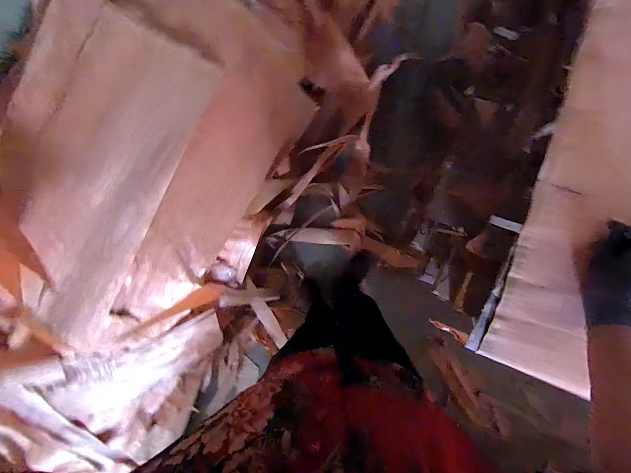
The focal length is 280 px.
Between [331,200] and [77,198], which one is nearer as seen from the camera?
[77,198]

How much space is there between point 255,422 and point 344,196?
104.1 centimetres

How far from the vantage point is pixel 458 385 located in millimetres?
1199

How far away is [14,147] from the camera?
2.453 ft

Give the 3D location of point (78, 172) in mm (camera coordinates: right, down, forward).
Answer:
(-626, -168, 747)

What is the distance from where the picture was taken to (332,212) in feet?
4.05

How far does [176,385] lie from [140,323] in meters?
0.42

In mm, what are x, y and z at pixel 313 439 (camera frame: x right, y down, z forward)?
(-2, 170, 238)

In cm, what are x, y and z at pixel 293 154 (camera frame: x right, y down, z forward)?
(-8.1, -29.9, 102.7)

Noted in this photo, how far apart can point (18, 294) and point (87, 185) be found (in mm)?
300

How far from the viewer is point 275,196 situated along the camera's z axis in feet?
3.22

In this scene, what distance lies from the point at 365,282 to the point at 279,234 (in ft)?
1.40

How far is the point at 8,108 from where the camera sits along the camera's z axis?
748 mm

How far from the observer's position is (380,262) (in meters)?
1.21

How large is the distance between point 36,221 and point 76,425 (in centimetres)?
60.0

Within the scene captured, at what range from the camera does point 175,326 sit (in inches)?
33.75

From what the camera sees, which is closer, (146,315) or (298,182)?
(146,315)

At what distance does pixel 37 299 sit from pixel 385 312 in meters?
1.13

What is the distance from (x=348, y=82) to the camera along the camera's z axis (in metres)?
1.07

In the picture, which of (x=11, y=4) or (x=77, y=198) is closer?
(x=77, y=198)

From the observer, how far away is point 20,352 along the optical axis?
2.471ft
